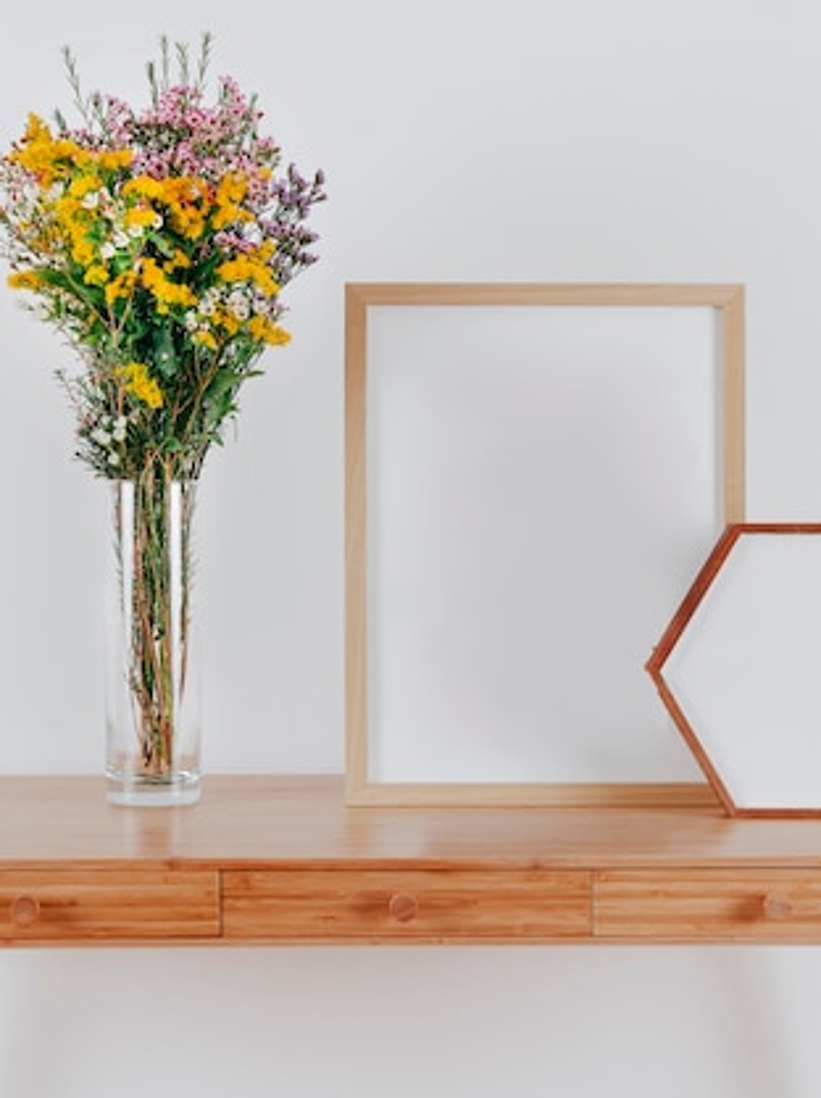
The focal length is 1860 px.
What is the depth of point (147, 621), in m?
2.004
